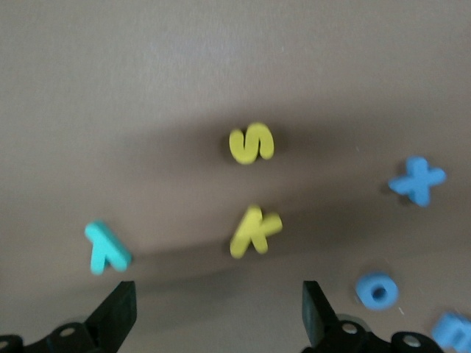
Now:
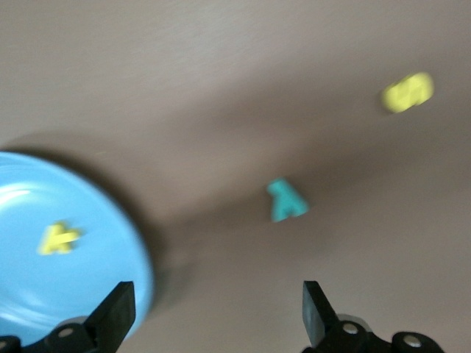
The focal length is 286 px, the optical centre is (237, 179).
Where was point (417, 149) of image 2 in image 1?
[265, 212]
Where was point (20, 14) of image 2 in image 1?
out of view
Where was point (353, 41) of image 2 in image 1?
[191, 75]
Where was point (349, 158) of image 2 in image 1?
[186, 211]
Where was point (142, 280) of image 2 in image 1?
out of view
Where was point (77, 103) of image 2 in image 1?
out of view
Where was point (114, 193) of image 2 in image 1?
out of view
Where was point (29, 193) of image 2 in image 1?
out of view
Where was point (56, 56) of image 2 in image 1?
out of view
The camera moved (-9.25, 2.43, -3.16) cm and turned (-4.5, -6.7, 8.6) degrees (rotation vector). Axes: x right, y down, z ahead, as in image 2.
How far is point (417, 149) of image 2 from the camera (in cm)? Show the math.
Same point in image 1: (265, 212)
Lens distortion: small
Without the rotation = (265, 212) rotated by (4.5, 6.7, -8.6) degrees = (302, 183)
Shift in x = 302 - 417 = -115 px
Pixels from centre = 302 - 237 = 65 px
Depth = (focal length × move right - pixels from centre × move ahead) / shift = (286 × (-9.25) - 65 × (-3.16)) / (-115) = (-2645.5 - (-205.4)) / (-115) = -2440.1 / (-115) = 21.2 cm
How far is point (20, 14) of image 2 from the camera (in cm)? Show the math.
Same point in image 1: out of view, so can't triangulate
Depth ≈ 18.8 cm
